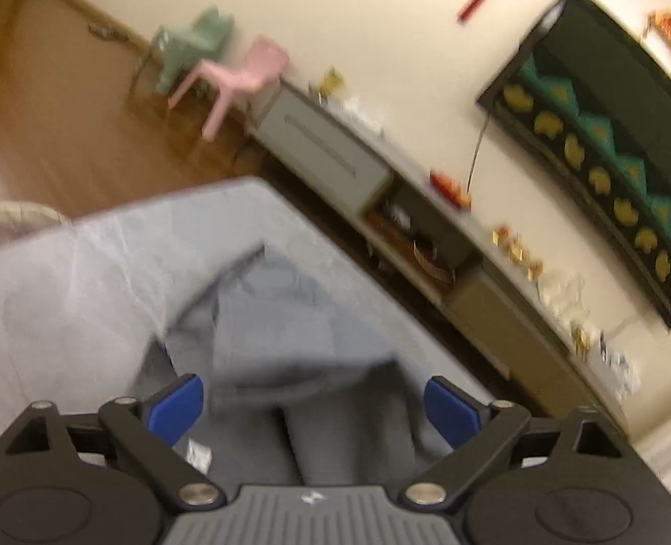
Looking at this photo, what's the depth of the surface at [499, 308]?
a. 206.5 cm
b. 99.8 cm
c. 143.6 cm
c
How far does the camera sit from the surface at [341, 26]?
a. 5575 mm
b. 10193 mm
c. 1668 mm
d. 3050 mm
c
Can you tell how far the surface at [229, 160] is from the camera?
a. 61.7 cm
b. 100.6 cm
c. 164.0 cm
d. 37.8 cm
c
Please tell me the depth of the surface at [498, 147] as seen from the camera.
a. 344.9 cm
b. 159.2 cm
b
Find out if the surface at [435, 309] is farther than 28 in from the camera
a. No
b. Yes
b
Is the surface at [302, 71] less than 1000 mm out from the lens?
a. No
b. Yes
a
